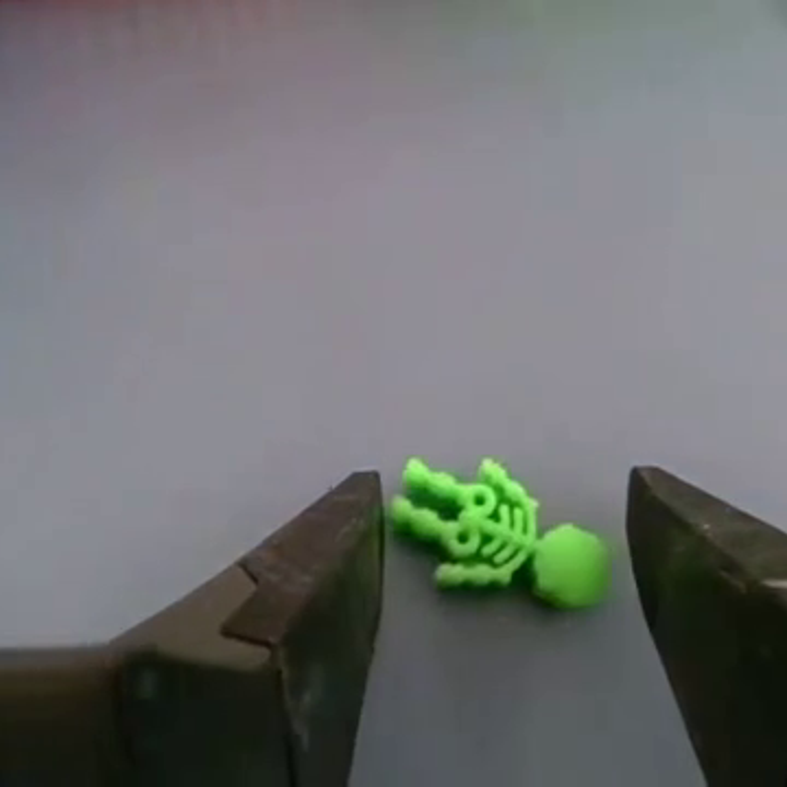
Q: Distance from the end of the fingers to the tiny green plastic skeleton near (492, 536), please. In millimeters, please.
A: 4 millimeters.
